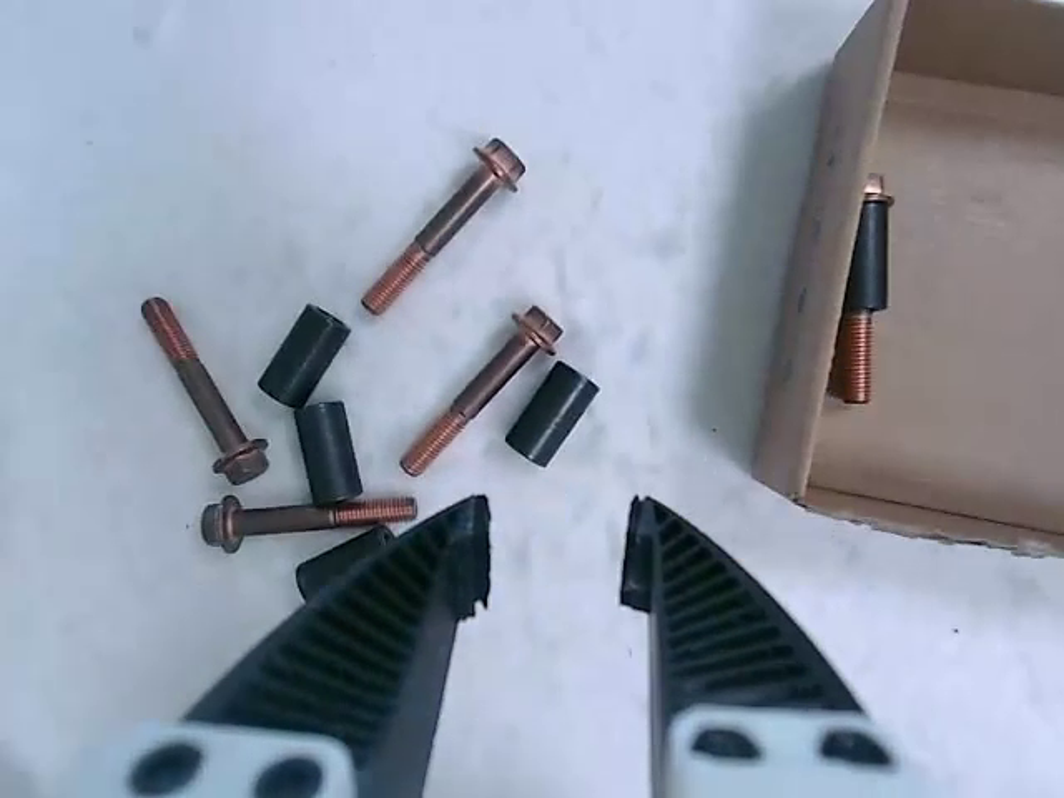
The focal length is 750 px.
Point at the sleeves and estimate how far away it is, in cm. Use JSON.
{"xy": [305, 354], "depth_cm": 26.2}
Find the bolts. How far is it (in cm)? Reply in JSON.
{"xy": [459, 210], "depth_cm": 25.9}
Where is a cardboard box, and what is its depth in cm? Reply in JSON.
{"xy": [828, 281], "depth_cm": 21.7}
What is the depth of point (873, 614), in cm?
25.9
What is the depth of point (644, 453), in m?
0.26
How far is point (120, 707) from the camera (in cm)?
28.4
